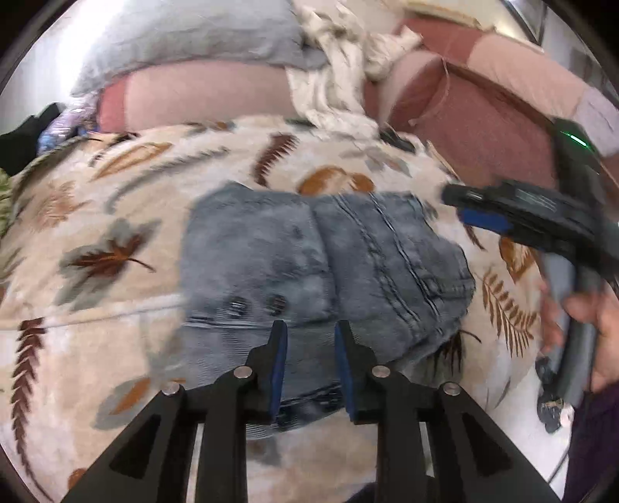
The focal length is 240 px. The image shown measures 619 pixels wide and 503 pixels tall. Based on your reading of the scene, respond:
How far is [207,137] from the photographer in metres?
0.409

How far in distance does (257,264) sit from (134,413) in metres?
0.159

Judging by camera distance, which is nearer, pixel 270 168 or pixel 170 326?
pixel 170 326

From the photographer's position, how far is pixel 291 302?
0.148 metres

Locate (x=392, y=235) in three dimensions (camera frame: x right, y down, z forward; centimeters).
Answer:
(7.7, -3.0, 20.9)

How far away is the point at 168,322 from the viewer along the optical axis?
17.9 centimetres

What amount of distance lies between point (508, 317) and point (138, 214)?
0.542 meters

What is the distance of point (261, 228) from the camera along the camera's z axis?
176mm

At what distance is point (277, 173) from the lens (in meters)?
0.356

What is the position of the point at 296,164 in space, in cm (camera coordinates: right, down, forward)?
(-2.2, -17.8, 38.7)

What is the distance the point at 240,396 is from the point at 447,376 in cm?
22.0

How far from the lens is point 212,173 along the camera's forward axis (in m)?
0.329

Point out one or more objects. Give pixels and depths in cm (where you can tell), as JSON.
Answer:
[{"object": "grey pillow", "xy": [185, 39]}, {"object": "leaf-patterned blanket", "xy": [115, 216], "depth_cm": 23.8}, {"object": "crumpled white cloth", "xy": [341, 65], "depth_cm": 44.8}]

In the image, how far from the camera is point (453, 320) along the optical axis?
17.0 cm

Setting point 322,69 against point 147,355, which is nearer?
point 147,355

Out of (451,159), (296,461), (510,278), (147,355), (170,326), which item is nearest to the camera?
(296,461)

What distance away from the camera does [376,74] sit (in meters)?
0.548

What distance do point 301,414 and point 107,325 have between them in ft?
0.626
